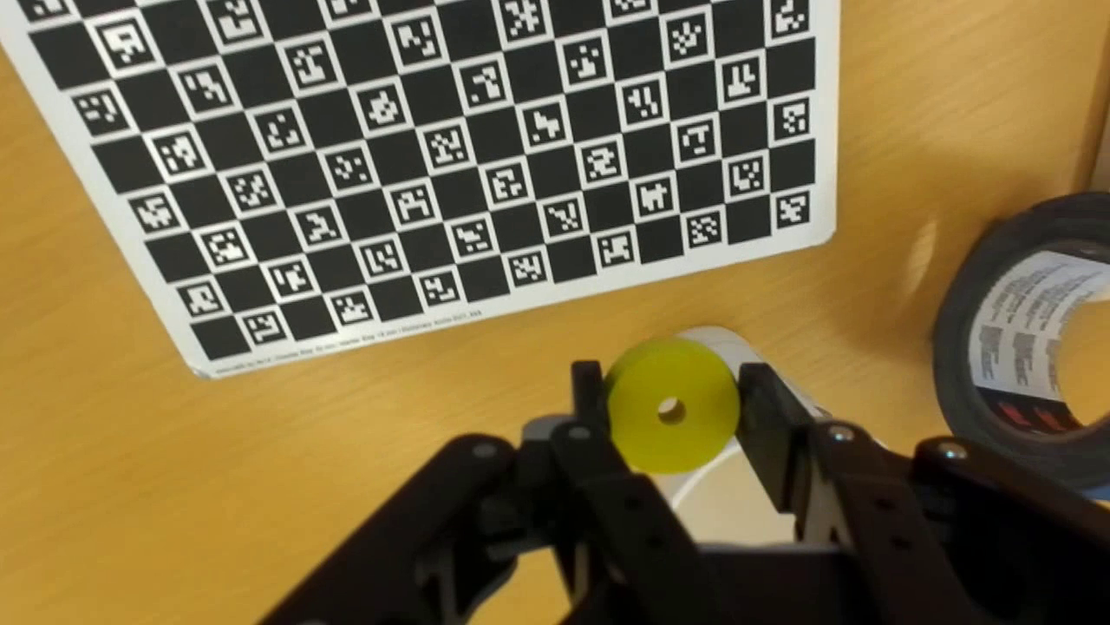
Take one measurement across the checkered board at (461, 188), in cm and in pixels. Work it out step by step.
Real span ~ 30.6 cm
Endpoints: (86, 188), (834, 188)
Span in the image = 834 - 86 = 748 px
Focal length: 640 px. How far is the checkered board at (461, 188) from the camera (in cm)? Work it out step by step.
Distance = focal length * real span / span in the image = 640 * 30.6 / 748 = 26.2 cm
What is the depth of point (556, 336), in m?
0.30
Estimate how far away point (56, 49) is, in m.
0.23
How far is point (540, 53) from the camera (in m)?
0.24
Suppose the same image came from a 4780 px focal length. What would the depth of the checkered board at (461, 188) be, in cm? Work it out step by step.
Distance = focal length * real span / span in the image = 4780 * 30.6 / 748 = 195.5 cm
